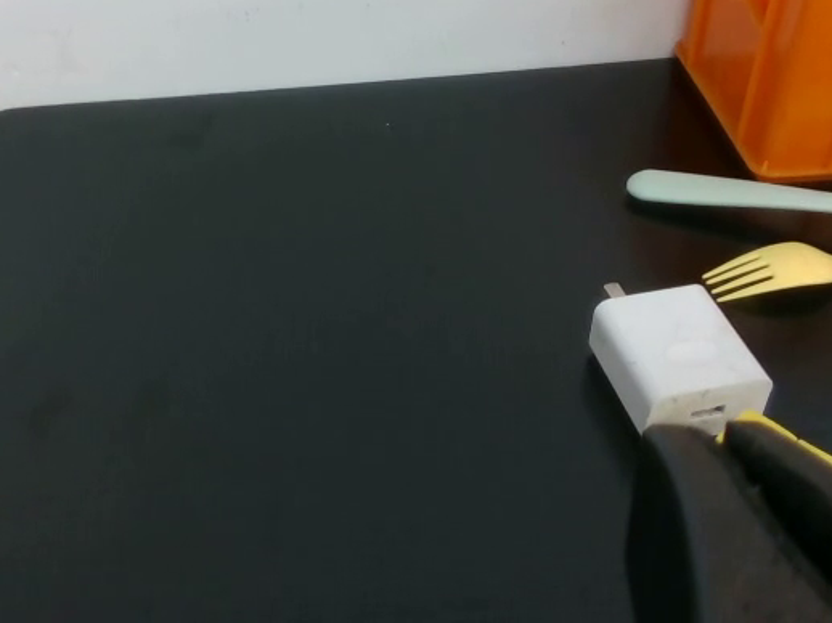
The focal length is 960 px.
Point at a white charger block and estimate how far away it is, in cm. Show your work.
Position in the image: (678, 366)
Edge pixels: (616, 393), (732, 328)
Apparent size = √((732 − 616)² + (393 − 328)²) = 133 px
Real size ≈ 4.8 cm
Depth = focal length × real size ÷ apparent size = 960 × 4.8 ÷ 133 = 34.6 cm
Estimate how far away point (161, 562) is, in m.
0.326
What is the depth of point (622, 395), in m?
0.361
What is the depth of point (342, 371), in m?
0.388
